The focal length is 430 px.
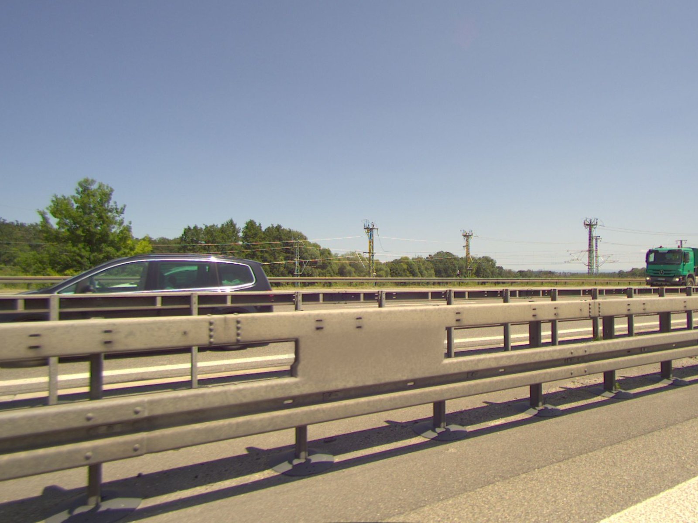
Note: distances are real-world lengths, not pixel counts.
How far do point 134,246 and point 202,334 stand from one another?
29324mm

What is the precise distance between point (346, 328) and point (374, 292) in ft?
10.7

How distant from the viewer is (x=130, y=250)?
28.9 meters

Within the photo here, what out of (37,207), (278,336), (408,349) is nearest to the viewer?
(278,336)

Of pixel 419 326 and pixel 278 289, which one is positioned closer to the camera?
pixel 419 326

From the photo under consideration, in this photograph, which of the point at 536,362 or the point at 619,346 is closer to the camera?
the point at 536,362

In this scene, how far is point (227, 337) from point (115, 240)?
2859cm

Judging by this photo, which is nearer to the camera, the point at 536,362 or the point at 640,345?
the point at 536,362

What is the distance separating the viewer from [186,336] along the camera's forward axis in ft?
9.02

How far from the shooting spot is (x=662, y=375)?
5561 millimetres

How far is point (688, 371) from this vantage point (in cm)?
593

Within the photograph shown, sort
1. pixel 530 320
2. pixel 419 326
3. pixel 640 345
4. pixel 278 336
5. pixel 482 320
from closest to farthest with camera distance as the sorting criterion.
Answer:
pixel 278 336 → pixel 419 326 → pixel 482 320 → pixel 530 320 → pixel 640 345

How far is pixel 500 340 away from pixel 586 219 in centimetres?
8013

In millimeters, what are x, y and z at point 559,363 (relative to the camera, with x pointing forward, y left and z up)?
(4135, -2090, -974)

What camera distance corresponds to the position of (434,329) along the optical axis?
12.8 ft

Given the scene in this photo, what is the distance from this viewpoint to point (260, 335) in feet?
9.80

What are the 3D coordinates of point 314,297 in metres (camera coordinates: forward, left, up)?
(6.23, 0.48, -0.50)

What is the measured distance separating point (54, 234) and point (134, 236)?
14.0ft

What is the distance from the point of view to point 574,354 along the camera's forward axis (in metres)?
4.29

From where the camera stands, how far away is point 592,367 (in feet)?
14.1

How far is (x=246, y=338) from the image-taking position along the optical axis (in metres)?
2.94

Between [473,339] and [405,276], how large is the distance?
23.1 metres

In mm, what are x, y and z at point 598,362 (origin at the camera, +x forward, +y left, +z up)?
(4365, -2624, -1027)
